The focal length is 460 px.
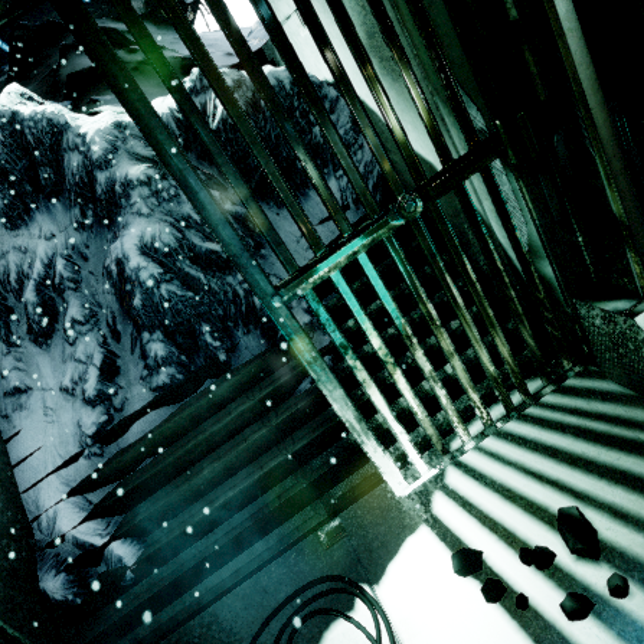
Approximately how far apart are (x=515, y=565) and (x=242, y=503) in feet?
5.27

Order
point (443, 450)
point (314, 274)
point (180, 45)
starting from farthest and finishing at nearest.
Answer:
point (180, 45), point (443, 450), point (314, 274)

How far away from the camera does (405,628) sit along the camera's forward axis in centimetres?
234

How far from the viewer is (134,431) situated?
3.30 m

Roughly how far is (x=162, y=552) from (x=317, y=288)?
205 centimetres

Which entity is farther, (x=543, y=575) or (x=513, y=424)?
(x=513, y=424)

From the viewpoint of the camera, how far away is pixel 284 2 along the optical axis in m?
3.17

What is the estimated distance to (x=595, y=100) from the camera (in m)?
1.87

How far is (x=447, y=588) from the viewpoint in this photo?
239cm

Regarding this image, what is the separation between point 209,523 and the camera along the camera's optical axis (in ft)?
10.1

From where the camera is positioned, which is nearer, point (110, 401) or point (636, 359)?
point (636, 359)

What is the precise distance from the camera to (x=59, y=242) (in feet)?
10.6

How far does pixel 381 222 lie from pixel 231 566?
7.69 ft

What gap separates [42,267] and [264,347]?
178 cm

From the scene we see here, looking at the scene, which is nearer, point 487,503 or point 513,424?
point 487,503

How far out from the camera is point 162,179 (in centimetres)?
300

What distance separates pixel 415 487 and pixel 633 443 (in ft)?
3.58

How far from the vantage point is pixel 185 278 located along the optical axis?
122 inches

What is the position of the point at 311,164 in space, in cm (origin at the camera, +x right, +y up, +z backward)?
(-5, 69, -198)

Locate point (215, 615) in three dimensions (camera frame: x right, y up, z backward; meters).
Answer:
(-0.65, -1.74, -2.86)

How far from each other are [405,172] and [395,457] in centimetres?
196

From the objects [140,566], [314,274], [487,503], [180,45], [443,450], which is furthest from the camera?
[180,45]

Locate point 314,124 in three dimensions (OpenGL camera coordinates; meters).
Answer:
(-0.06, 1.49, -3.37)
